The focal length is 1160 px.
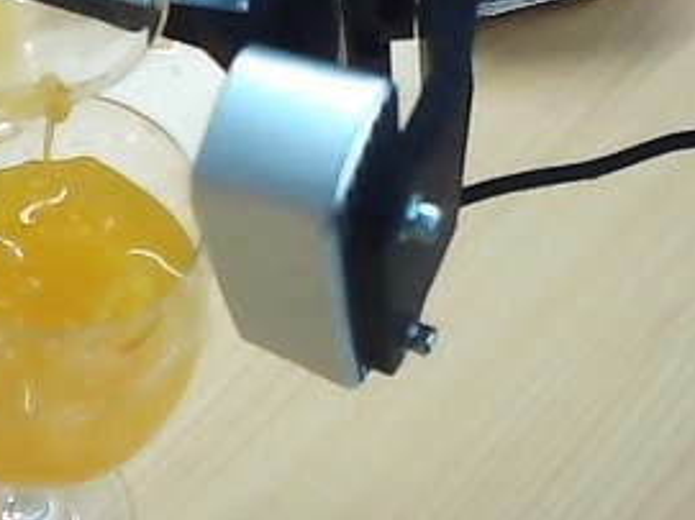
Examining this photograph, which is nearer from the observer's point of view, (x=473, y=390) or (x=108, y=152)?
(x=108, y=152)

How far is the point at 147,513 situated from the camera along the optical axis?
42.3 centimetres

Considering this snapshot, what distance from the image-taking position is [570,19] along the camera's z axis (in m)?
0.620

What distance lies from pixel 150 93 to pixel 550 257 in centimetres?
19.6

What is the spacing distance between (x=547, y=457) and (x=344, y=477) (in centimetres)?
8.5

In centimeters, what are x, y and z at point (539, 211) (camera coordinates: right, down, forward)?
(8.8, -2.3, 54.3)

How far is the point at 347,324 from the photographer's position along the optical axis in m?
0.178

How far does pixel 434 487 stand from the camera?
0.456m

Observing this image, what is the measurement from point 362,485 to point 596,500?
0.308ft

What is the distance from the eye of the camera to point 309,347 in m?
0.189

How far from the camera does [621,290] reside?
53.0cm

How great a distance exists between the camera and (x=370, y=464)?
45.4 centimetres

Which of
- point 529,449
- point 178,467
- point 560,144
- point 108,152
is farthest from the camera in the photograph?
point 560,144

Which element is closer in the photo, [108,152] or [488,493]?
[108,152]

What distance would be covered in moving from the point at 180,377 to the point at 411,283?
0.116 meters

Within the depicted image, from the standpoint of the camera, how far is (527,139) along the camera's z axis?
1.856 ft

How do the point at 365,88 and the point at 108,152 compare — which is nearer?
the point at 365,88

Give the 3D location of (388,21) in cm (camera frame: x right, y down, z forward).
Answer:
(0.7, -4.3, 20.8)

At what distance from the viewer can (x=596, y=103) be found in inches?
23.23

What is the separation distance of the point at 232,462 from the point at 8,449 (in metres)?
0.184

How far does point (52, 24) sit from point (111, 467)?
0.385ft

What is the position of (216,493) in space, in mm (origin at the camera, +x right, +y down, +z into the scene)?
(-48, 86, 434)

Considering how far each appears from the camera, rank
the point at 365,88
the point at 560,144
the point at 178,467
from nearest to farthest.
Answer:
the point at 365,88
the point at 178,467
the point at 560,144
